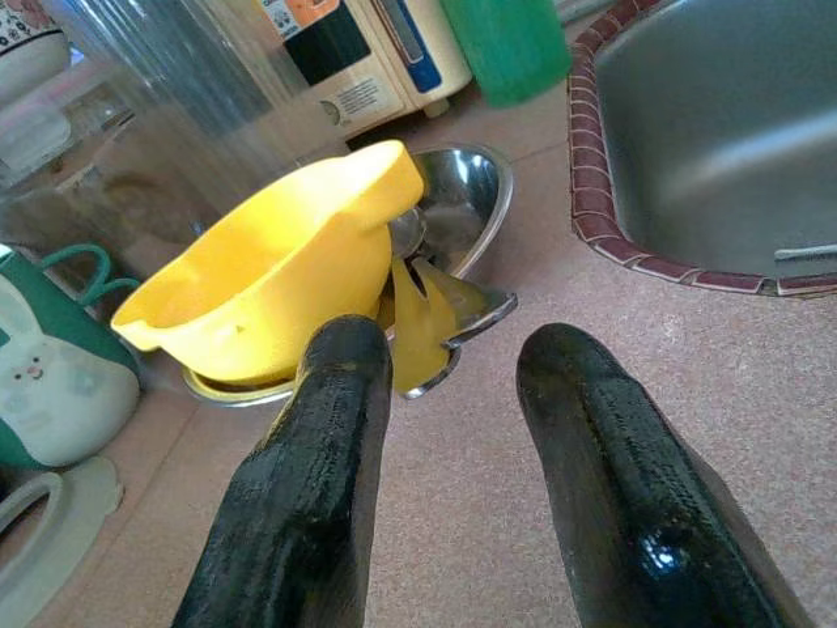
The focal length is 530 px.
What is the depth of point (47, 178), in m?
0.272
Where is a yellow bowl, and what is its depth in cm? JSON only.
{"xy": [297, 258], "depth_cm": 17.0}
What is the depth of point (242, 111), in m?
0.297
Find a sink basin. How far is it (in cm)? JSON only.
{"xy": [704, 98], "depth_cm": 37.4}
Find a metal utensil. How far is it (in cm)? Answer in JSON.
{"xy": [475, 306], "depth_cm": 16.5}
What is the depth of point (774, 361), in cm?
12.5
